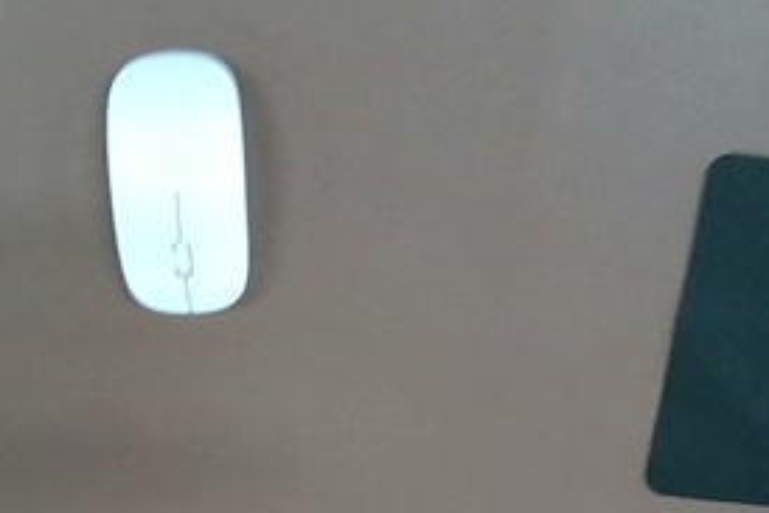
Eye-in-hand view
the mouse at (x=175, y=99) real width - 0.059 metres
